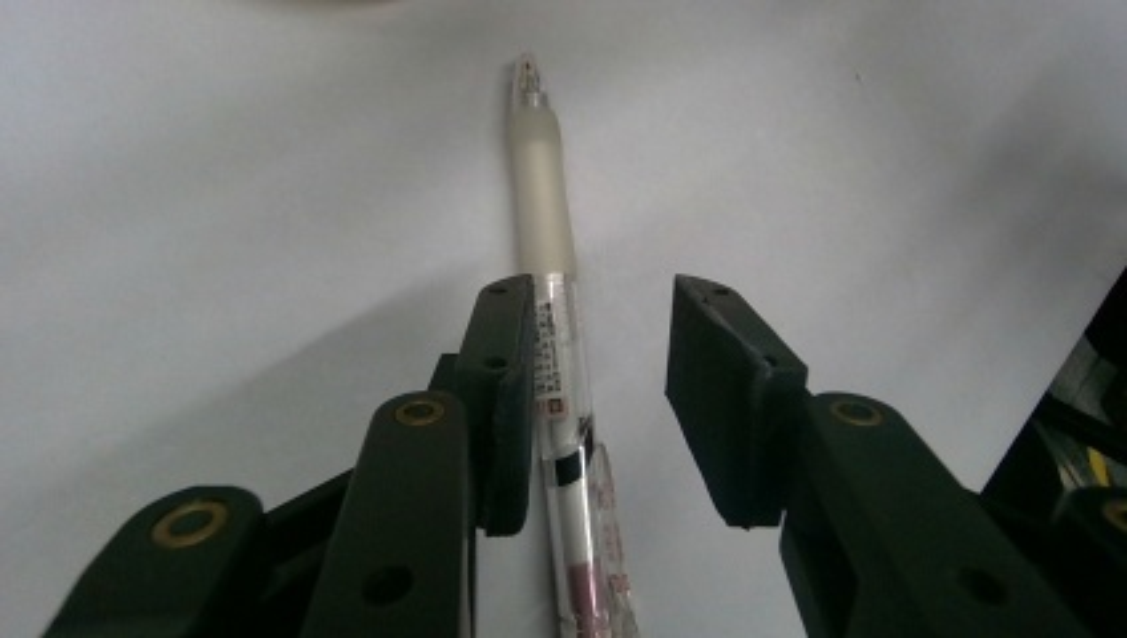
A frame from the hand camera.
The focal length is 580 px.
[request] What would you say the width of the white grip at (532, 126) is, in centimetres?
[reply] 1 cm
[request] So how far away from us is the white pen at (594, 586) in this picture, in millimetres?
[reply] 115 mm
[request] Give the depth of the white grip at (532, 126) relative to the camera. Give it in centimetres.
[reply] 13 cm
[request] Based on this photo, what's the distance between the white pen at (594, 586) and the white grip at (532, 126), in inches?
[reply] 4 in
